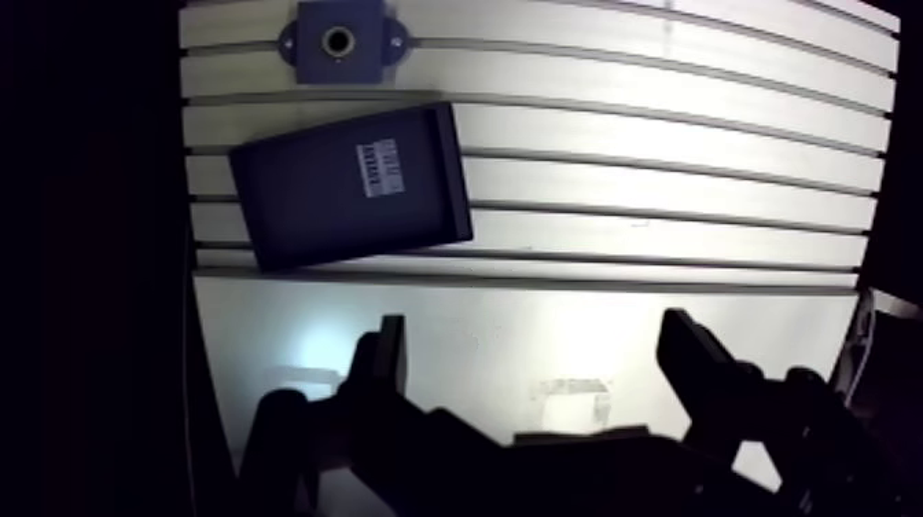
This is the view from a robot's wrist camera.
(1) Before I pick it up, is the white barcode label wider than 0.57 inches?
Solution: Yes
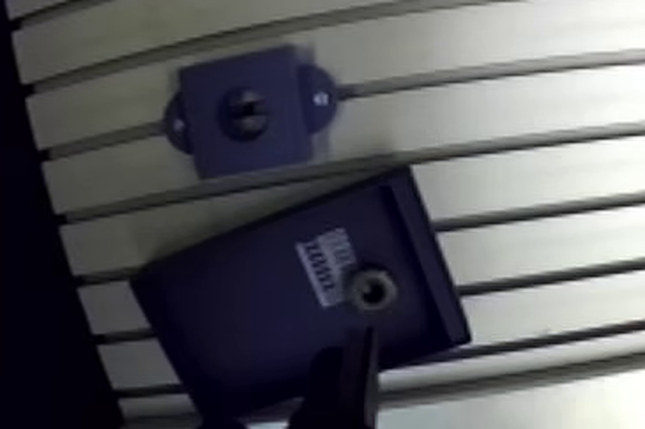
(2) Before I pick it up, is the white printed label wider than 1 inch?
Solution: Yes
